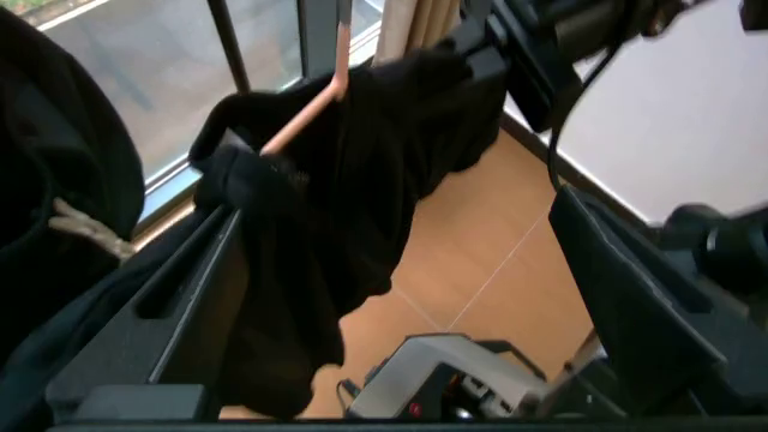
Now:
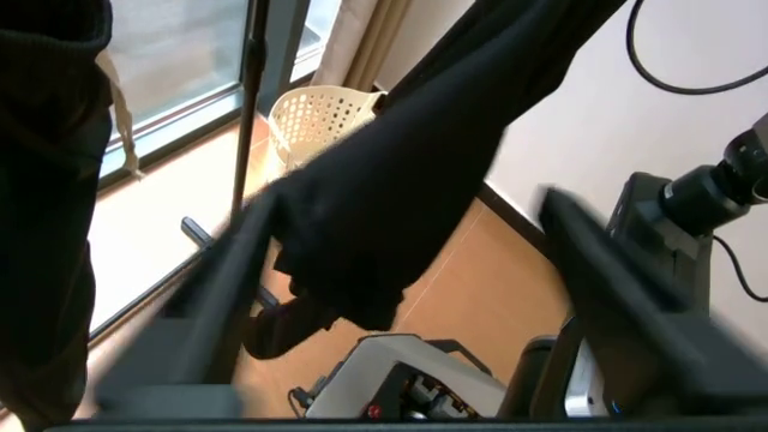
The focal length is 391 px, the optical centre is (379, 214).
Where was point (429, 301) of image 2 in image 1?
[493, 292]
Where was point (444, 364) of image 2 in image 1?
[491, 365]
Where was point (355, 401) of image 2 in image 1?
[396, 399]
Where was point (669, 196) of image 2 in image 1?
[710, 247]
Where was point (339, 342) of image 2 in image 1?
[398, 330]
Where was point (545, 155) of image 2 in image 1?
[634, 130]
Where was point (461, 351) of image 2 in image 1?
[513, 351]
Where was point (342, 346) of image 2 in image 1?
[396, 335]
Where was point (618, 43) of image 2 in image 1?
out of view
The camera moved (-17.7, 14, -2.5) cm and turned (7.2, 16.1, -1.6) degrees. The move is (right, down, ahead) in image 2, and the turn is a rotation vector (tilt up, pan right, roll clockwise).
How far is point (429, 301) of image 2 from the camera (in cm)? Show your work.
In image 1: (493, 292)
Lens distortion: small
Without the rotation = (493, 292) rotated by (-7.2, -16.1, 1.6) degrees = (379, 342)
Parallax in x = 379 - 429 = -50 px
Pixels from centre = 379 - 379 = 0 px
Depth = (focal length * move right - pixels from centre * move ahead) / parallax = (391 * (-17.7) - 0 * (-2.5)) / (-50) = (-6920.7 - 0) / (-50) = -6920.7 / (-50) = 138.4 cm
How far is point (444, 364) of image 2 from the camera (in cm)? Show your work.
In image 1: (491, 365)
Lens distortion: small
Without the rotation = (491, 365) rotated by (-7.2, -16.1, 1.6) degrees = (376, 419)
Parallax in x = 376 - 444 = -68 px
Pixels from centre = 376 - 379 = -3 px
Depth = (focal length * move right - pixels from centre * move ahead) / parallax = (391 * (-17.7) - (-3) * (-2.5)) / (-68) = (-6920.7 - 7.5) / (-68) = -6928.2 / (-68) = 101.9 cm
